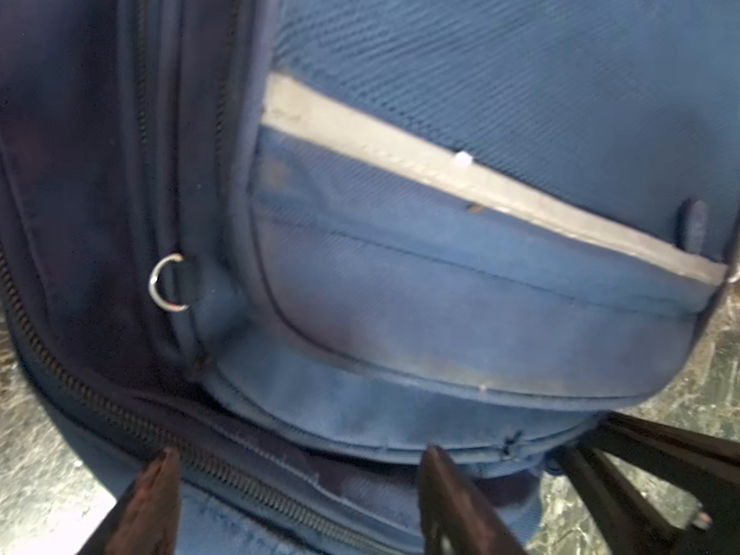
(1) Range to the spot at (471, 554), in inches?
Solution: Its depth is about 2.9 inches.
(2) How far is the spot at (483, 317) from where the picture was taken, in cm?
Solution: Roughly 12.6 centimetres from the viewpoint.
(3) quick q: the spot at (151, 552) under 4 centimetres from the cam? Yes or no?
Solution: No
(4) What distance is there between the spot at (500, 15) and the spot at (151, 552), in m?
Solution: About 0.127 metres, straight-line.
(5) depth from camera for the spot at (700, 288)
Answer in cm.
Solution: Approximately 20.2 centimetres.
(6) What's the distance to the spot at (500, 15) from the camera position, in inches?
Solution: That's 4.2 inches.
